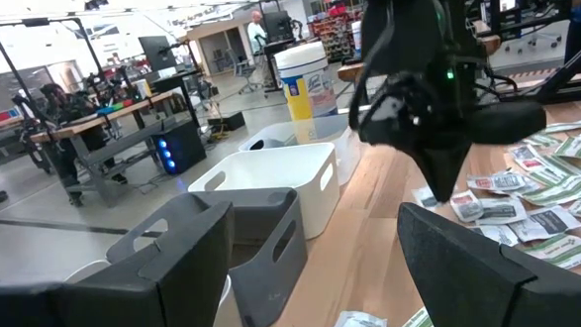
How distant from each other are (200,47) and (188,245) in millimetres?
5923

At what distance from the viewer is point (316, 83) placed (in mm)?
672

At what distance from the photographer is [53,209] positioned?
3548 mm

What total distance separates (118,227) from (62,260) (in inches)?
16.88

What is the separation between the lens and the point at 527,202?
36.4 cm

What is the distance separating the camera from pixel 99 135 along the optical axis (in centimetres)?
323.7

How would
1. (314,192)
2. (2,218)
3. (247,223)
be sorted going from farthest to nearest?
(2,218)
(247,223)
(314,192)

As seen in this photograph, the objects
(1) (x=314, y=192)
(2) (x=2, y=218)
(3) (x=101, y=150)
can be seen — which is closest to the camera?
(1) (x=314, y=192)

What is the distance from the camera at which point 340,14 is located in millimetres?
5181

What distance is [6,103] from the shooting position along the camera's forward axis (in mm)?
4786

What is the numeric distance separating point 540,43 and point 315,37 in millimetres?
3060

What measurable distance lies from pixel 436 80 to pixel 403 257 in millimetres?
184

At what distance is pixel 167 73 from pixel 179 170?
3.561ft

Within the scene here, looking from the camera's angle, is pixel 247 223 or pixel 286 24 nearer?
pixel 247 223

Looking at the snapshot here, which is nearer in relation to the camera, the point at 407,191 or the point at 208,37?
the point at 407,191

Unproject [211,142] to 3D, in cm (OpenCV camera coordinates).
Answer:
(-105.3, -28.4, 428.3)

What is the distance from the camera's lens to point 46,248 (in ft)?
8.714

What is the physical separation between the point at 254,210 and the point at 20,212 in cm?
462.1

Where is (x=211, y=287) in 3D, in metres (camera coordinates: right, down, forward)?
(-0.021, 0.032, 0.083)

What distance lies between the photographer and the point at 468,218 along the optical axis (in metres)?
0.365

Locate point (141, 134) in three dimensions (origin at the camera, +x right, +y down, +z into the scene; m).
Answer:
(-1.562, -0.306, 3.356)

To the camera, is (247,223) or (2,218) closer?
(247,223)

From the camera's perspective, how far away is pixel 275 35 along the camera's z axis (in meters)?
5.278
